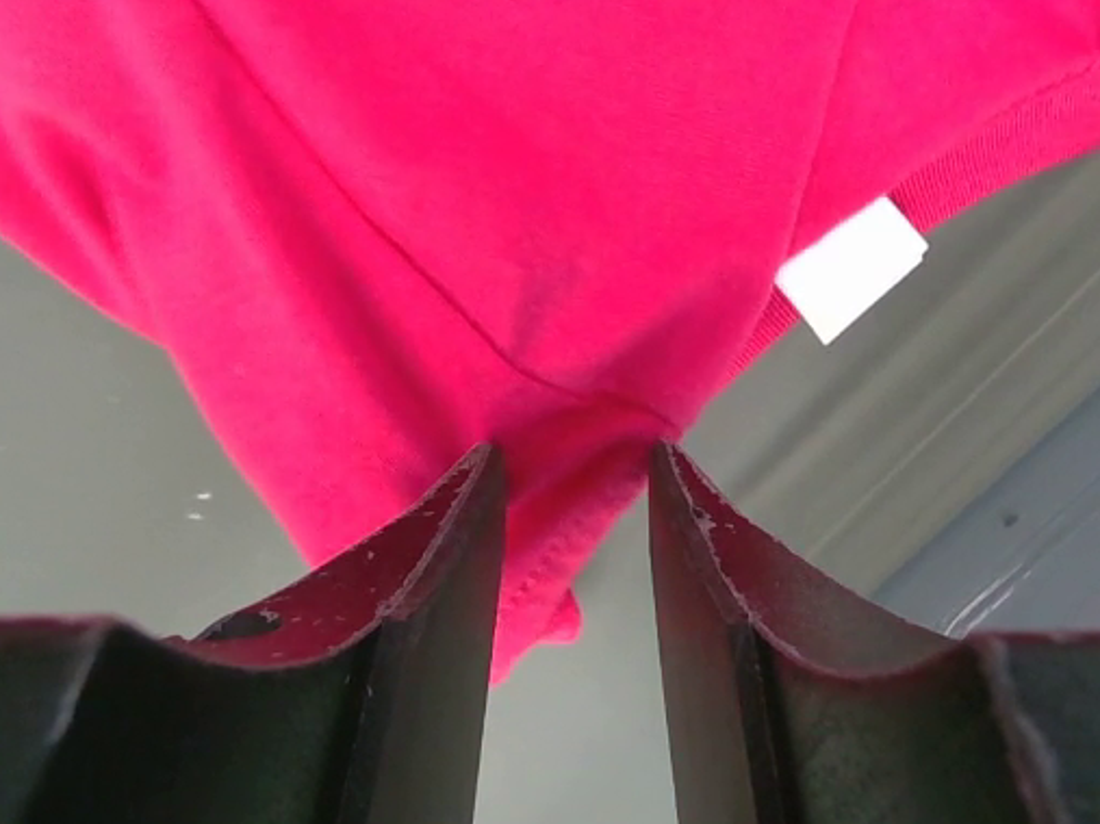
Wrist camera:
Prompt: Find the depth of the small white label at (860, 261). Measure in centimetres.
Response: 15.9 cm

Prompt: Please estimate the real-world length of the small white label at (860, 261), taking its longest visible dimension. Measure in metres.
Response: 0.026 m

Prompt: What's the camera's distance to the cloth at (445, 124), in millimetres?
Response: 132 mm

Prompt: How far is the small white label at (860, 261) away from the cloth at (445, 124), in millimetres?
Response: 80 mm

